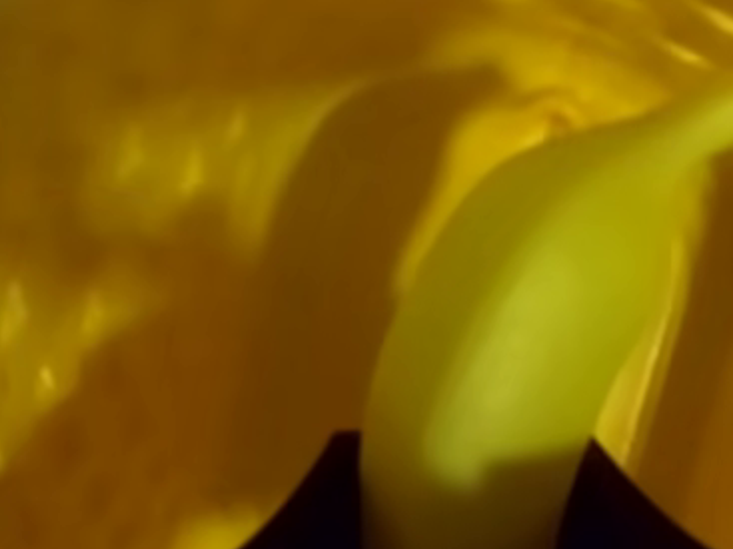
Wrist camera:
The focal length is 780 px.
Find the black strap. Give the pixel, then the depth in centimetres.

I can't spot any black strap.

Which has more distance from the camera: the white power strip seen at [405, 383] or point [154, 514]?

I can't tell, because I don't see any white power strip.

